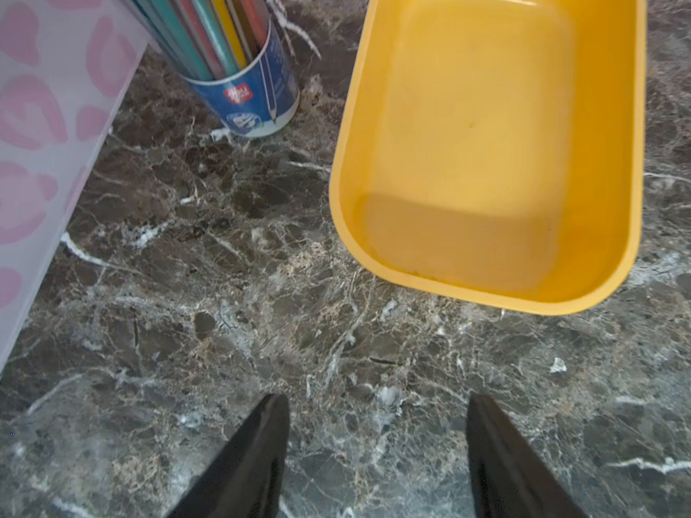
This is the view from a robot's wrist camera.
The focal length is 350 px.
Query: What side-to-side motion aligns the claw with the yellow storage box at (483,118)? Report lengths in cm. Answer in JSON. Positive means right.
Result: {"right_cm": 8.2}
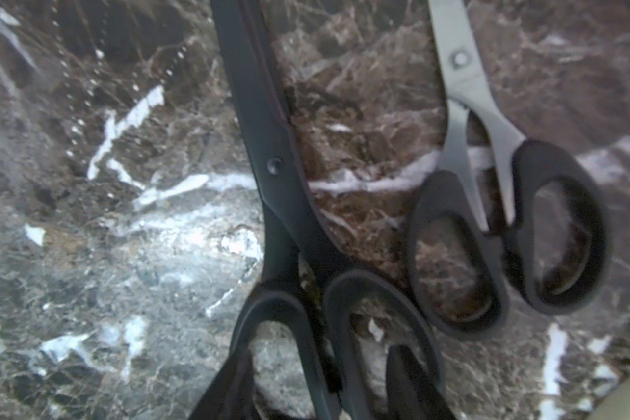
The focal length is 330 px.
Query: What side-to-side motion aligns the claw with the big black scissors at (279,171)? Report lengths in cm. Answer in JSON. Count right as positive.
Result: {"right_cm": -1.1}
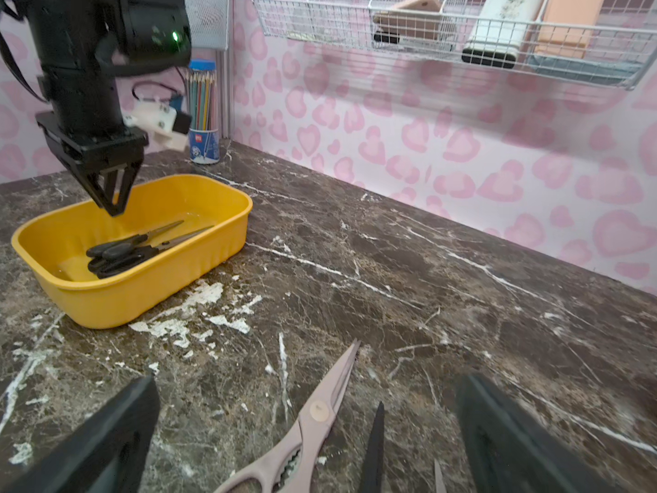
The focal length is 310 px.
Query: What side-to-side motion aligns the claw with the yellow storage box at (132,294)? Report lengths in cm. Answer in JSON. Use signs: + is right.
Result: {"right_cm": -16.8}
